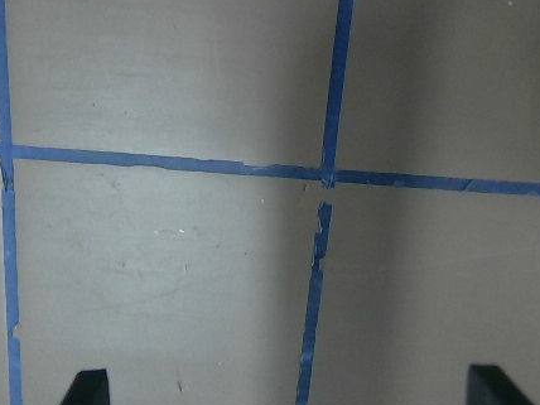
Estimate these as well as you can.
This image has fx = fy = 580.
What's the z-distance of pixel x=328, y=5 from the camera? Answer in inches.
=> 15.4 in
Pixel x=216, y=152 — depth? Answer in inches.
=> 16.7 in
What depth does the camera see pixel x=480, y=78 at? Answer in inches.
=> 16.2 in
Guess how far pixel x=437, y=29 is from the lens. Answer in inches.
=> 15.7 in
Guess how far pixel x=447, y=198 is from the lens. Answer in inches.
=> 17.4 in
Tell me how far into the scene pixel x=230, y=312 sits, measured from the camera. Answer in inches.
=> 18.4 in
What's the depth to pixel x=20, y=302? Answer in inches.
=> 18.1 in
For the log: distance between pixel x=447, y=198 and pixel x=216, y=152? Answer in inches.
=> 6.8 in
